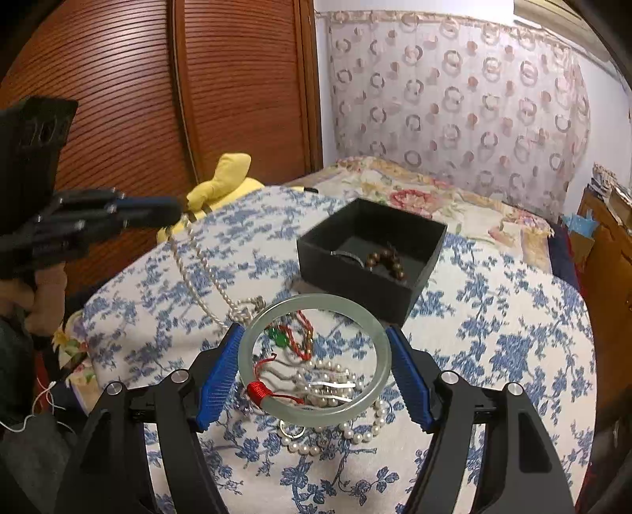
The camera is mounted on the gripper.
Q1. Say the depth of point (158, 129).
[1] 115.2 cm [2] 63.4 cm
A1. [2] 63.4 cm

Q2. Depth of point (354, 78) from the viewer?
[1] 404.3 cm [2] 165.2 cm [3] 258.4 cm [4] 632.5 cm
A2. [2] 165.2 cm

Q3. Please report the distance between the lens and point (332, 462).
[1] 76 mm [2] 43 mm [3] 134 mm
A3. [3] 134 mm

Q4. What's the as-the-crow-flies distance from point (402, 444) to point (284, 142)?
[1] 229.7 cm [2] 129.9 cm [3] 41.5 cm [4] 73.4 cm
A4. [2] 129.9 cm

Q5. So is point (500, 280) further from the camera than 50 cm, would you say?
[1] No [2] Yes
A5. [1] No

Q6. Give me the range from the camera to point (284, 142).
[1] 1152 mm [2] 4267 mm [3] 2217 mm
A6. [1] 1152 mm

